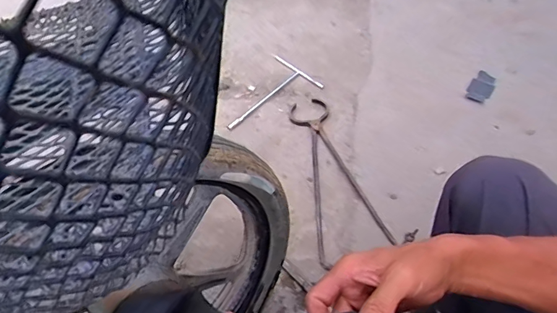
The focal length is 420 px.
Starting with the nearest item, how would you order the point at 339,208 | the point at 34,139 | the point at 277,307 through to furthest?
the point at 34,139
the point at 277,307
the point at 339,208

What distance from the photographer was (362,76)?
1197 millimetres

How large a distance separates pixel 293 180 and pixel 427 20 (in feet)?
2.319

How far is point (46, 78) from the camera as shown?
257 millimetres

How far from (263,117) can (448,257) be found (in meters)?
0.813

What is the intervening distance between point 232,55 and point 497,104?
75.0 centimetres

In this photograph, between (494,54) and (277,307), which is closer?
(277,307)

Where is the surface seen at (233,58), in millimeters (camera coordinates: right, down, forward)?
(-138, -298, 1273)

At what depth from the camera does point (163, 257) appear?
61.1 centimetres

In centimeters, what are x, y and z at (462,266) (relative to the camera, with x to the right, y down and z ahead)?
(17.3, 10.3, 39.4)

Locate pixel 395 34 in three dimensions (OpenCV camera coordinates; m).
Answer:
(0.356, -0.371, 1.282)

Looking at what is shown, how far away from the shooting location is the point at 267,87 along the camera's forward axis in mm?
1225

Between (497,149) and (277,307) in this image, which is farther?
(497,149)

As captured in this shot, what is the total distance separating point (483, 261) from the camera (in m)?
0.392

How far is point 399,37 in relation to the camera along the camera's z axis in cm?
126.6

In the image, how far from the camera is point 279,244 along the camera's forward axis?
0.741 m

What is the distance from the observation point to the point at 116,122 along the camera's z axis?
21.8 cm

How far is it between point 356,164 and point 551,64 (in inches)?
24.15

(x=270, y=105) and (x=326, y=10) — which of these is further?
(x=326, y=10)

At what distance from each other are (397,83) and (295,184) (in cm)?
41.1

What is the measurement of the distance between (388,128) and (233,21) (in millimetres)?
616

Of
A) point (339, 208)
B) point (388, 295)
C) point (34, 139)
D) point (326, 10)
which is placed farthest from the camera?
point (326, 10)

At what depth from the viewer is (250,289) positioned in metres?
0.777
